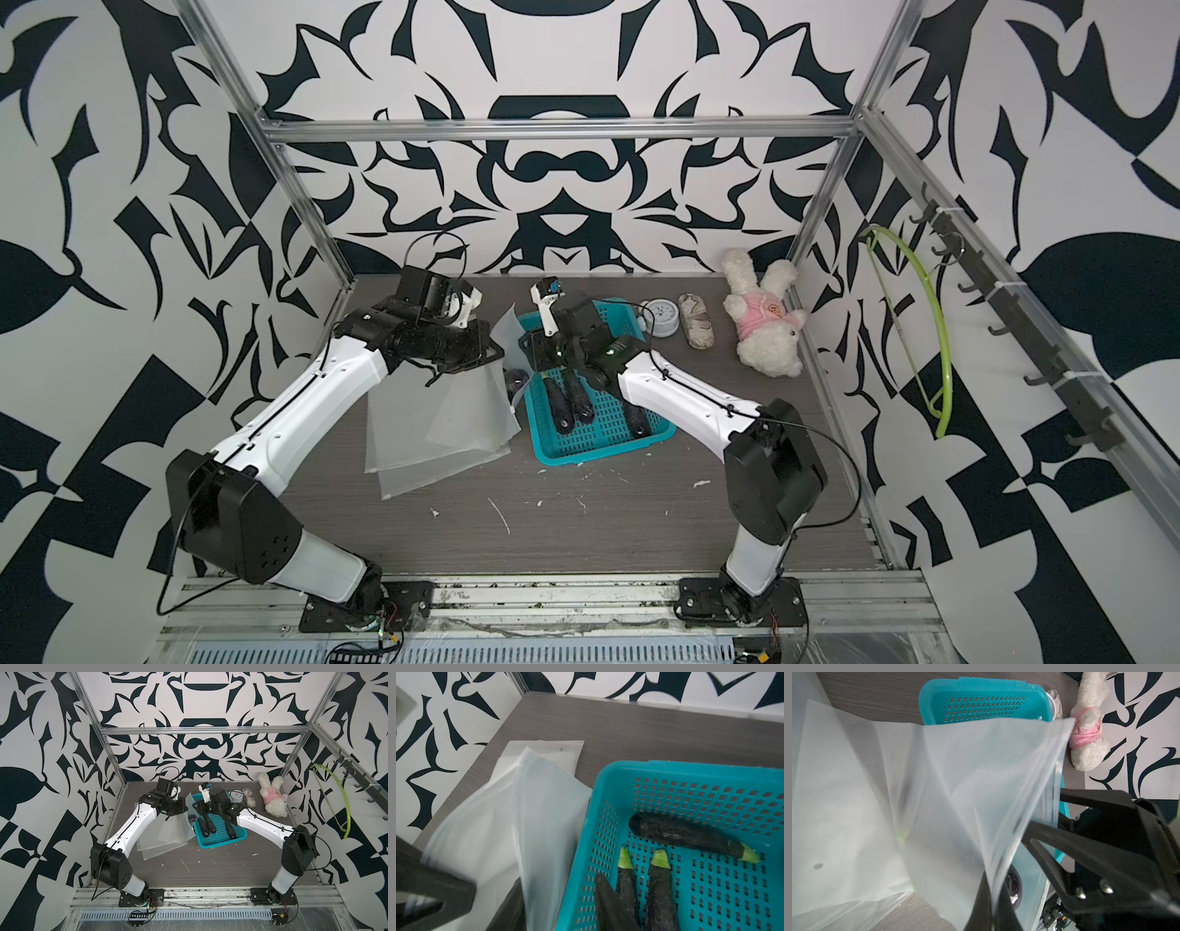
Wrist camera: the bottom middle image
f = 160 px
how far till the fingertips are even with the basket seen at column 721, row 782
I need it in centimetres. Roughly is fine. -> 10 centimetres
Test item: indicate whether the basket seen at column 721, row 782 is located left or right of the gripper. -> right
How far do you have to raise or lower the gripper, in its own frame, to point straight at the basket seen at column 721, row 782 in centimetres? Roughly is fine. -> 1 centimetre up
